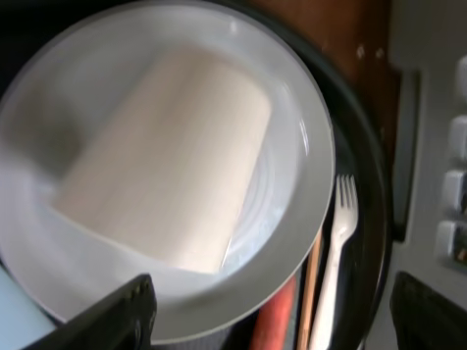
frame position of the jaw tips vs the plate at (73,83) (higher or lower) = Lower
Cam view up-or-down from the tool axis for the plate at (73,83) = Up
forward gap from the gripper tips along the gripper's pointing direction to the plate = 8 centimetres
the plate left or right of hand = Left
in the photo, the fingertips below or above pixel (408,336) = Above
